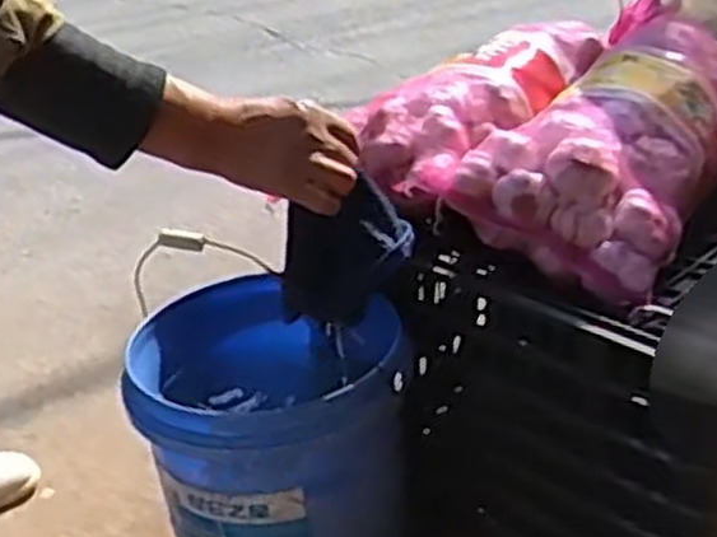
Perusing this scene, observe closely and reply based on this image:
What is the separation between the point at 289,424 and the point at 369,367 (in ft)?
0.295

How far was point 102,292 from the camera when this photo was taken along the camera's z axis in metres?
2.041

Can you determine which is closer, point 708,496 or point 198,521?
point 708,496

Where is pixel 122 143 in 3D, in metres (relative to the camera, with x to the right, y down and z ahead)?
(-0.173, -0.092, 0.730)

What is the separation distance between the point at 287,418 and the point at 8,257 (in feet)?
5.382

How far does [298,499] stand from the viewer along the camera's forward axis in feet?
2.847

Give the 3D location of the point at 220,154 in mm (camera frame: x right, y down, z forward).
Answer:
(-105, -87, 761)

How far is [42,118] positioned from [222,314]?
14.46 inches

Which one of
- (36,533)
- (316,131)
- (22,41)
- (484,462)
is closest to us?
(22,41)

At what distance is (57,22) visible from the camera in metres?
0.693

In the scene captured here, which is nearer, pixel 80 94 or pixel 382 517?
pixel 80 94

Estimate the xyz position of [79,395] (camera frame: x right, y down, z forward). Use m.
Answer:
(-0.481, 0.219, 1.701)

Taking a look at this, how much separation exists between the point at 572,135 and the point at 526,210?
0.079 meters

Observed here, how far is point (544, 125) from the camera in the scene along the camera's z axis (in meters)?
0.922

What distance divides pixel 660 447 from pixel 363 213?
31.8 centimetres

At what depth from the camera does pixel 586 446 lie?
2.857 ft

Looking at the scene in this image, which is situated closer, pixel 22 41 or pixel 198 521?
pixel 22 41

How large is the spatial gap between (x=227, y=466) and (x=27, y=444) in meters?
0.858

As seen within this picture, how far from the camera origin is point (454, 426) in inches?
37.75

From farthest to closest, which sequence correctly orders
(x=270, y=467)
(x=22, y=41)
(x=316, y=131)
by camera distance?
(x=270, y=467), (x=316, y=131), (x=22, y=41)

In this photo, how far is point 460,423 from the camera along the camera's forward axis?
0.955m

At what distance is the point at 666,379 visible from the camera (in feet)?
2.703

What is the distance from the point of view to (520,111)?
1.018 metres
